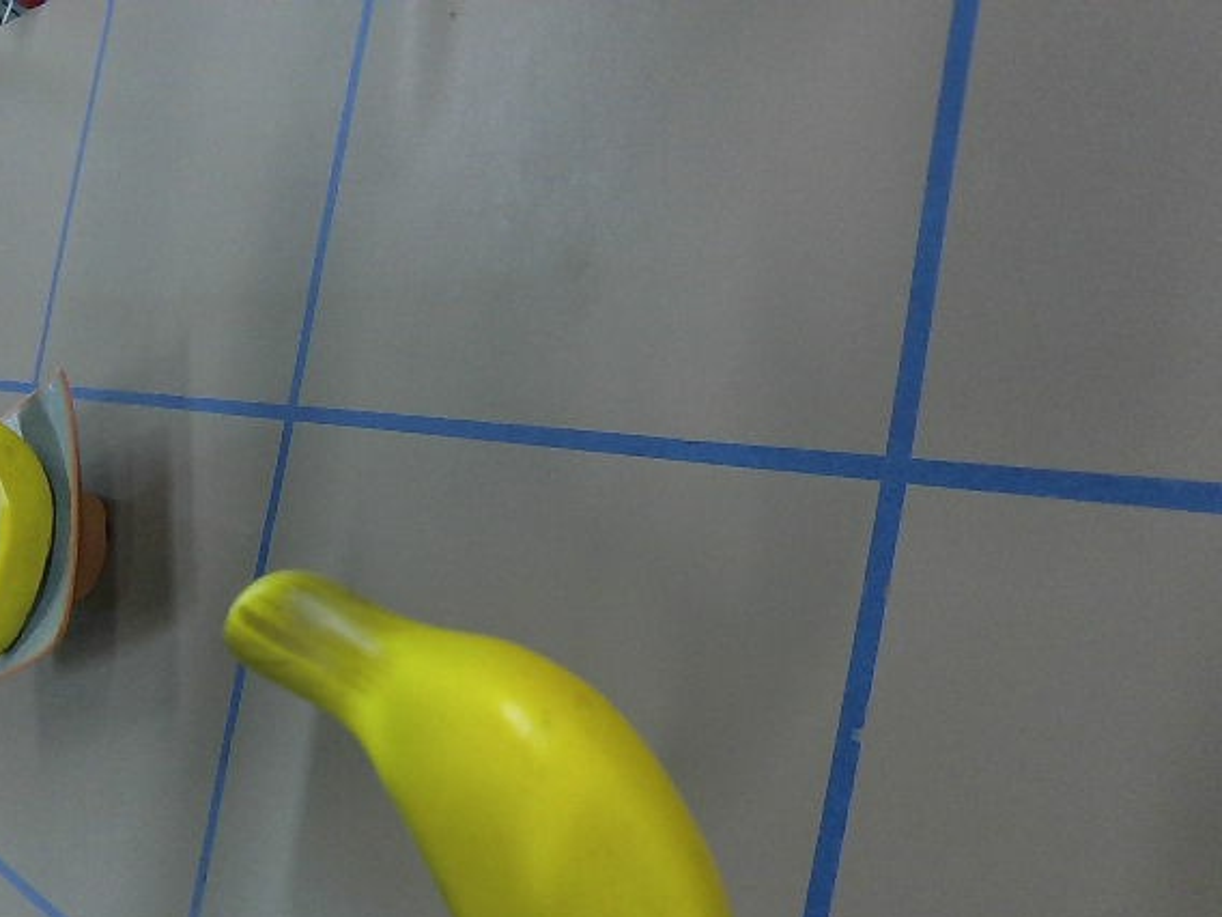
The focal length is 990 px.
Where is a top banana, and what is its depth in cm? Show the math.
Position in the image: (564, 849)
Edges: (426, 857), (624, 720)
Apparent span = √((624 − 426)² + (857 − 720)²) = 241 px
Actual span ≈ 3.5 cm
Distance = focal length × actual span ÷ apparent span = 990 × 3.5 ÷ 241 = 14.4 cm
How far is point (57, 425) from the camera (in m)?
0.743
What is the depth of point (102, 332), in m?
0.836
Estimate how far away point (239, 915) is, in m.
0.611
